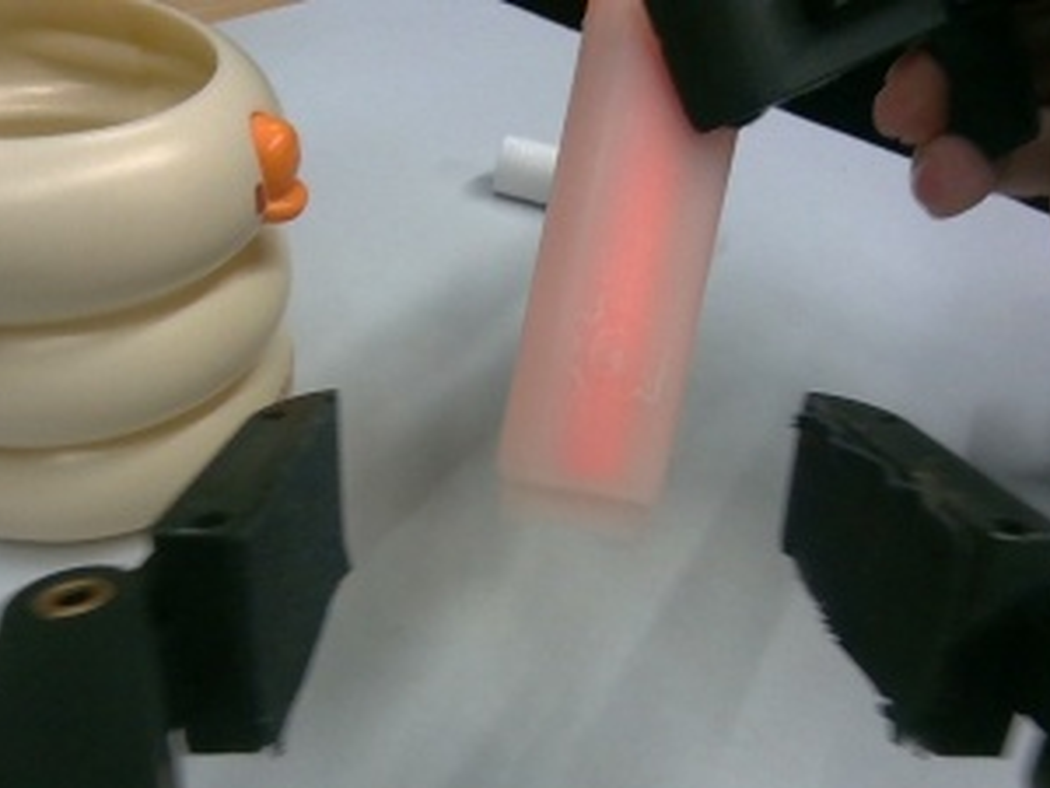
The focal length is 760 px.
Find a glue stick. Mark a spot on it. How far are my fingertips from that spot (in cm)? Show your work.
Where the fingertips would meet: at (561, 471), depth ≈ 11.4 cm
Glue stick: at (642, 169), depth ≈ 11.1 cm
Forward = object depth − fingertip depth = 11.1 − 11.4 = -0.3 cm
Right of the fingertips ≈ 1.2 cm
Down from the fingertips ≈ -4.4 cm
Straight-line distance = √(forward² + right² + down²) = √((-0.3)² + 1.2² + (-4.4)²) = 4.6 cm
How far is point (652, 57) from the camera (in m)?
0.110
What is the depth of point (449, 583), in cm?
19.4
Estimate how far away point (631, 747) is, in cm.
17.1
